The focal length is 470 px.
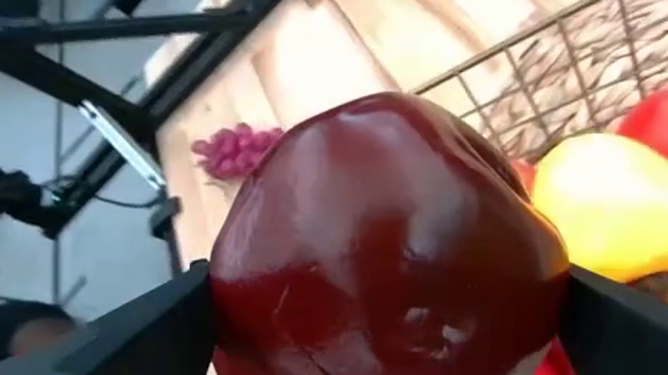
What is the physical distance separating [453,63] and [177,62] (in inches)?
18.44

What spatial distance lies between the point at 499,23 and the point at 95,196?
70.1 centimetres

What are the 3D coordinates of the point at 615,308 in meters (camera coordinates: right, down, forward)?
(0.051, 0.022, 0.081)

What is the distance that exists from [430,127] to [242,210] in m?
0.04

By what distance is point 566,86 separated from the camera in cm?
34.7

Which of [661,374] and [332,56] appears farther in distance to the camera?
[332,56]

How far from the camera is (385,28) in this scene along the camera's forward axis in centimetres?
50.6

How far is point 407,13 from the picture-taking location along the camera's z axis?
49.5 centimetres

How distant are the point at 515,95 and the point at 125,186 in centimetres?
59.6

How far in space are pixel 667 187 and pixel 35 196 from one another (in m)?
0.89

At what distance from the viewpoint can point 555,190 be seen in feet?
0.69

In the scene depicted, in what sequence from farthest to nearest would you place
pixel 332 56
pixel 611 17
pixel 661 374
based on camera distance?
pixel 332 56, pixel 611 17, pixel 661 374

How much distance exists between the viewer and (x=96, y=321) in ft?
0.24

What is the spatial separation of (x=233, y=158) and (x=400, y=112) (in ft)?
1.45

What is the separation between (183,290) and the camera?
3.42 inches

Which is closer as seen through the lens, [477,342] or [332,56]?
[477,342]

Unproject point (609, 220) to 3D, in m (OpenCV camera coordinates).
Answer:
(0.121, 0.014, 0.198)

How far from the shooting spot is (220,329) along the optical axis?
3.76 inches

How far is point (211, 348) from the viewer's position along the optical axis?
3.82 inches

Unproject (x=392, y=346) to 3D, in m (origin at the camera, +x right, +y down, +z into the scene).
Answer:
(0.010, 0.028, 0.079)

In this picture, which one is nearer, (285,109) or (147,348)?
(147,348)

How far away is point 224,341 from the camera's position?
9.4 centimetres

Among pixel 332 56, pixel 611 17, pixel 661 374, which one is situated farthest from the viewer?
pixel 332 56
